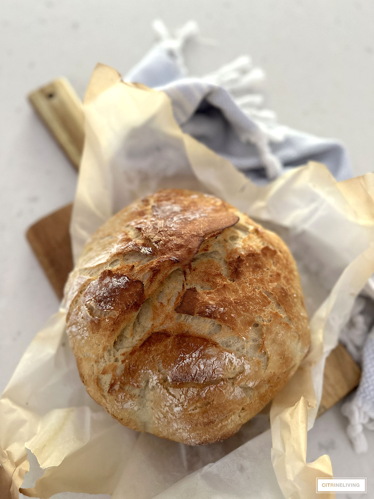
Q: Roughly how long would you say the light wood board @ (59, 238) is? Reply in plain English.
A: The span of the light wood board @ (59, 238) along its longest direction is 436 mm.
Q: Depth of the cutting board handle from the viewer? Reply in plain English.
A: The distance from the camera to the cutting board handle is 699 mm.
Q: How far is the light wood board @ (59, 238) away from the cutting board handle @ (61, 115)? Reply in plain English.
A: Measured point to point, the light wood board @ (59, 238) and the cutting board handle @ (61, 115) are 135 mm apart.
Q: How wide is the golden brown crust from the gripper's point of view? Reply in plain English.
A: In reality, the golden brown crust is 208 mm wide.
